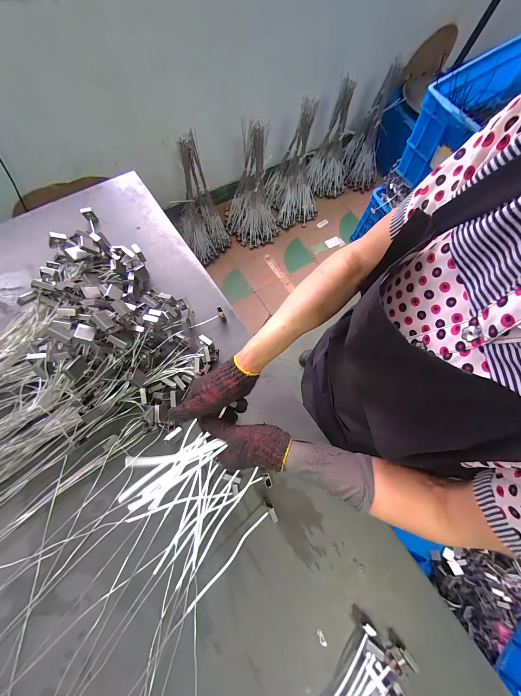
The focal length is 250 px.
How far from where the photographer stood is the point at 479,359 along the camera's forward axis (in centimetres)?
20.6

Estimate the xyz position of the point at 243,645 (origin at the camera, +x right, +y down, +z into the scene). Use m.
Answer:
(-0.029, 0.507, 0.428)

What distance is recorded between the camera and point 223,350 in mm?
596

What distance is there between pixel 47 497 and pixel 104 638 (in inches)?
9.56

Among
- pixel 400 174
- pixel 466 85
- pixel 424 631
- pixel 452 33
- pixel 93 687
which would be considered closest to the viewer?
pixel 93 687

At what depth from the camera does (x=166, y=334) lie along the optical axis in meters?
0.576

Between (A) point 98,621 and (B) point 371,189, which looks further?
(B) point 371,189

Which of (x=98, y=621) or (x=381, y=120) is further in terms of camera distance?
(x=381, y=120)

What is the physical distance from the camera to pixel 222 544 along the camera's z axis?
0.461 metres

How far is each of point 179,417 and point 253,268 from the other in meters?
1.328

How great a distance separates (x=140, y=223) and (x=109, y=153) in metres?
0.863

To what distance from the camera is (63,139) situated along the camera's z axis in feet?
3.601

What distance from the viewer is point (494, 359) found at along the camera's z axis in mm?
196

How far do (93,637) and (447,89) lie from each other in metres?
1.751

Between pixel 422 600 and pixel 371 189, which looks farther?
pixel 371 189

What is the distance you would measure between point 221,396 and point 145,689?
46.9 cm

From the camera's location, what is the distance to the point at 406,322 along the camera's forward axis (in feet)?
0.872

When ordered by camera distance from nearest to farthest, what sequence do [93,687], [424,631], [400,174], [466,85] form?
[93,687] → [424,631] → [466,85] → [400,174]

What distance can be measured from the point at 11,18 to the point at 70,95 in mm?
194

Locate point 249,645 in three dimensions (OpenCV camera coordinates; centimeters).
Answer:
(-1.9, 50.8, 42.8)

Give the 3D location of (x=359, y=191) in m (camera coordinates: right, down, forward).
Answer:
(0.686, -1.083, 1.730)

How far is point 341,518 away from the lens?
1.623 ft

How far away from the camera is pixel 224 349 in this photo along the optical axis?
0.596 metres
